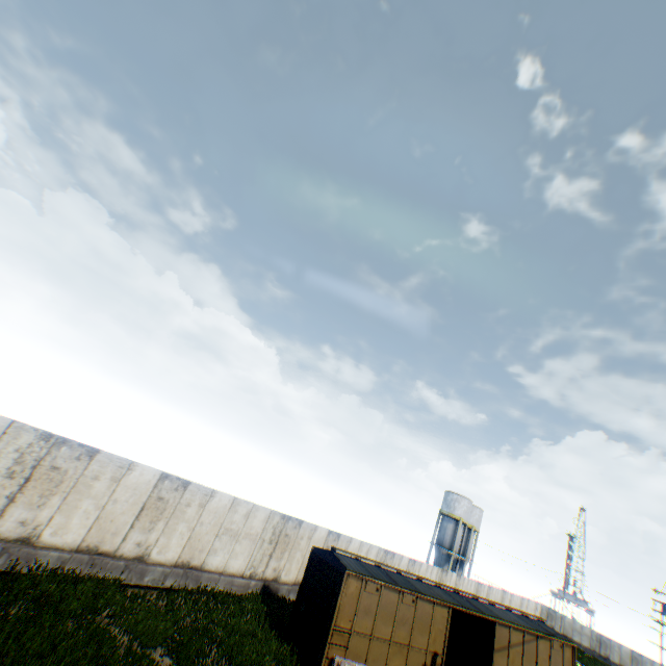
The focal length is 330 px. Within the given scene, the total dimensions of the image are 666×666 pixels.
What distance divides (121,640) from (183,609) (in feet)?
7.83

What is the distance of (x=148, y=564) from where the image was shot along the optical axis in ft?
40.3

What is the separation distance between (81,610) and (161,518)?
353 cm

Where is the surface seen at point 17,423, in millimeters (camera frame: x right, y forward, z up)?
(-9158, 9656, -2610)

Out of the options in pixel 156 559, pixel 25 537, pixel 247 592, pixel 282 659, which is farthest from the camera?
pixel 247 592

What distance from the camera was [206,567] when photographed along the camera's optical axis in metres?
14.0

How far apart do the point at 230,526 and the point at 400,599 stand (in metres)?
7.55

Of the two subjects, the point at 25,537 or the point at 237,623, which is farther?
the point at 237,623

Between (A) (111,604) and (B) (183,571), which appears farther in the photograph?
(B) (183,571)

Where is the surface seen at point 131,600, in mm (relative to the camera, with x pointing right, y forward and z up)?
(-6614, 10938, -8801)

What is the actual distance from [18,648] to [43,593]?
2621 millimetres

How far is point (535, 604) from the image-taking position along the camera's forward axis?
57.2 metres

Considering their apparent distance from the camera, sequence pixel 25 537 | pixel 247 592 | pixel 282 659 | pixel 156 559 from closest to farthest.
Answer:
pixel 25 537
pixel 282 659
pixel 156 559
pixel 247 592

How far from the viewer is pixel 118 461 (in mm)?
11531

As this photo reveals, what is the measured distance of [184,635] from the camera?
10.2m

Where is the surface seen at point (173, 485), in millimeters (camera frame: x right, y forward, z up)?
(-6183, 12891, -5901)

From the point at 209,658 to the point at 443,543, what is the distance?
155 ft

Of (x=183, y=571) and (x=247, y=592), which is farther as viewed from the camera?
(x=247, y=592)

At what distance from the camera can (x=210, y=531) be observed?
14055 mm

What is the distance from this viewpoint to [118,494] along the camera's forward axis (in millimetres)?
11555

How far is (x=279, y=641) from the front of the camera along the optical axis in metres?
12.5

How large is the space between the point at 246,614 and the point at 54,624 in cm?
669

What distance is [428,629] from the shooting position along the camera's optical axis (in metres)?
12.8
